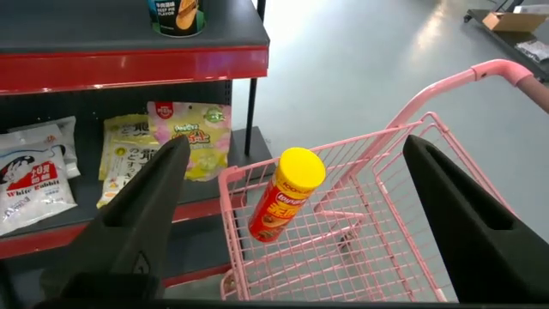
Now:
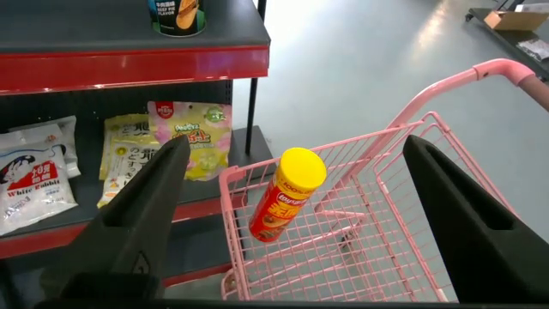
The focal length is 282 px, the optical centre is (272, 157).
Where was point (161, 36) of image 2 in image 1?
[161, 36]
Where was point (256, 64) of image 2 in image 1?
[255, 65]
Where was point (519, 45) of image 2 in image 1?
[517, 47]
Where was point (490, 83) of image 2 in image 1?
[488, 83]
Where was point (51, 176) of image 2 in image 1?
[50, 176]
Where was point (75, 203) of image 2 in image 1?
[74, 204]
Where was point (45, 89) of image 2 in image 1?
[44, 89]
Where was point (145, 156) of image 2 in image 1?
[144, 156]
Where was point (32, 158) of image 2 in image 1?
[31, 158]
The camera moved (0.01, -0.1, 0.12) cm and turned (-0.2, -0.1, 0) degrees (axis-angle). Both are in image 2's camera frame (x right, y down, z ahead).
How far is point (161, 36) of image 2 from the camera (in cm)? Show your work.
Same point in image 1: (161, 36)
Lens distortion: small
Corrected for the turn = (161, 36) rotated by (0.2, 0.1, 0) degrees = (161, 35)
Parallax in y = 35 − 36 = -1 px, too small to triangulate
Depth by eye ≈ 32.4 cm
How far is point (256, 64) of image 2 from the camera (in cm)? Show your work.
Same point in image 1: (255, 65)
Lens distortion: small
Corrected for the turn = (255, 65) rotated by (0.2, 0.1, 0) degrees = (255, 64)
Parallax in x = 255 − 256 = -1 px, too small to triangulate
Depth by eye ≈ 35.7 cm
